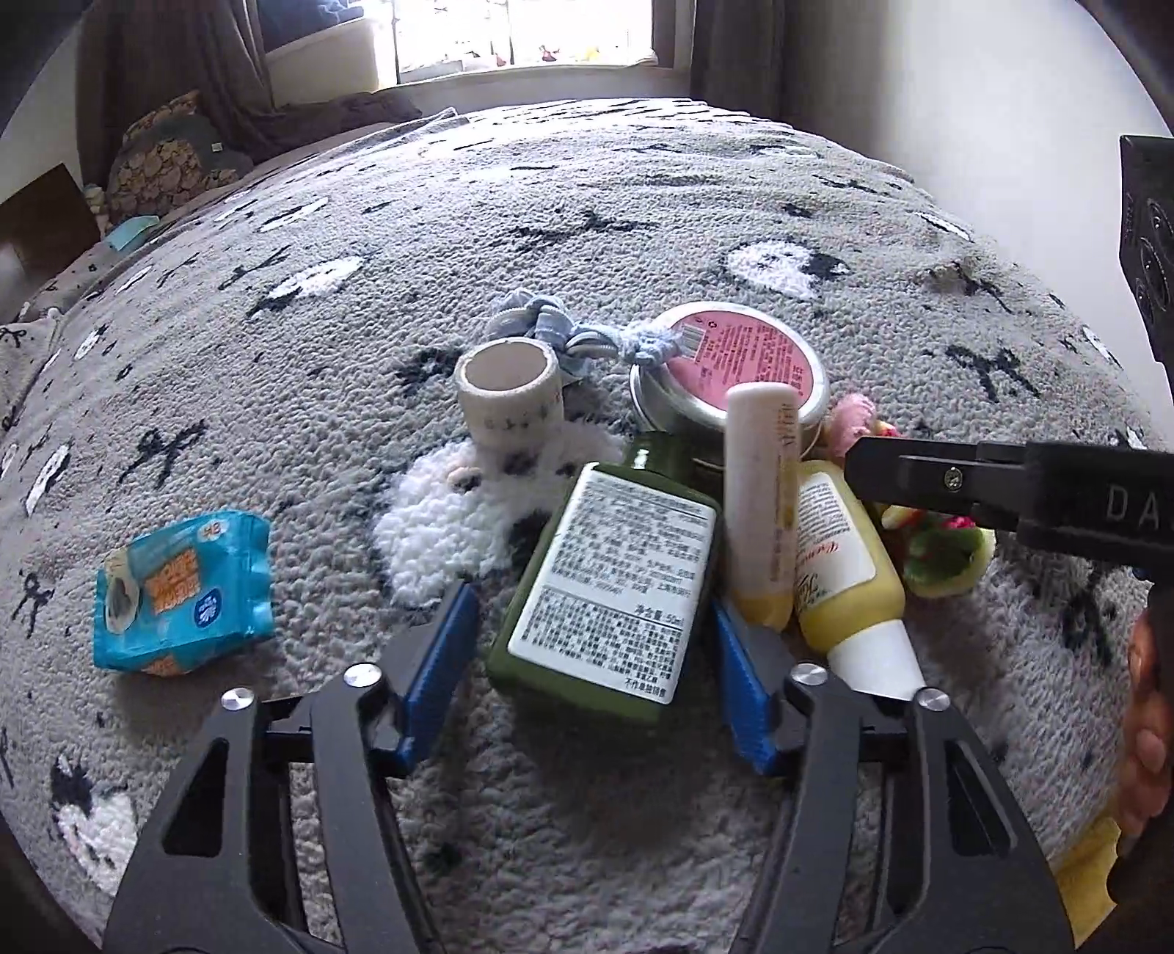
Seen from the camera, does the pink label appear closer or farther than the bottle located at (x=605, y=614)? farther
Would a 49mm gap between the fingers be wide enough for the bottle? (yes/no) yes
